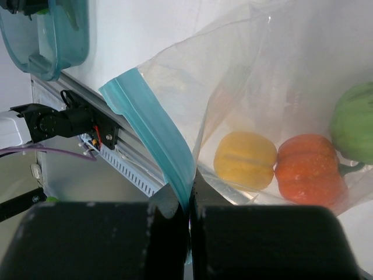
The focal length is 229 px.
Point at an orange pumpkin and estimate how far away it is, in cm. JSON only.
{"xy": [309, 169], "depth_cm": 24.2}
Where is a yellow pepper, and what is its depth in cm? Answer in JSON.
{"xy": [244, 159], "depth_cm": 27.4}
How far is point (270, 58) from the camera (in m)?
0.286
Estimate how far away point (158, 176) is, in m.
0.464
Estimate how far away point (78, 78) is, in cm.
53.7
